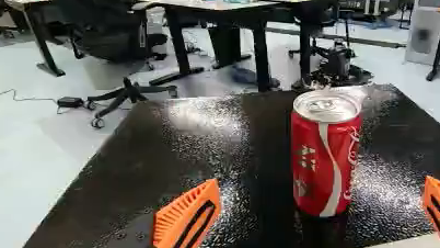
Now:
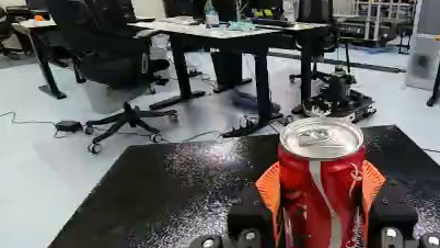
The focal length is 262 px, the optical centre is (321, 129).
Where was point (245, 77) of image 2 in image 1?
[244, 52]
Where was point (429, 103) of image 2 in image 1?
[429, 78]
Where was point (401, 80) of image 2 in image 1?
[401, 55]
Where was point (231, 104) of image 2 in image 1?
[230, 80]
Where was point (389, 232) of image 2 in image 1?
moved
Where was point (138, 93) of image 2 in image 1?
[137, 70]
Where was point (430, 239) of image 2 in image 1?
moved
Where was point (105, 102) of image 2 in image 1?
[104, 79]
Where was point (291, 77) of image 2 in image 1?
[290, 52]
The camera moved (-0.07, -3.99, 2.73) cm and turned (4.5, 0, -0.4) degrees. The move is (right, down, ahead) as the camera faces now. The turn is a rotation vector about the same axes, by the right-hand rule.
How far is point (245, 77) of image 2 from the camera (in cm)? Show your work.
Same point in image 1: (244, 52)
Lens distortion: small
With the camera's turn undone = (244, 52) rotated by (-4.5, 0, 0.4) degrees = (246, 73)
Shift in y = 73 - 77 = -4 px, too small to triangulate
Estimated depth ≈ 359.6 cm
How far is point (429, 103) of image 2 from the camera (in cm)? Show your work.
Same point in image 1: (429, 78)
Lens distortion: small
With the camera's turn undone = (429, 78) rotated by (-4.5, 0, 0.4) degrees = (428, 100)
Shift in y = 100 - 103 = -3 px, too small to triangulate
Estimated depth ≈ 289.5 cm
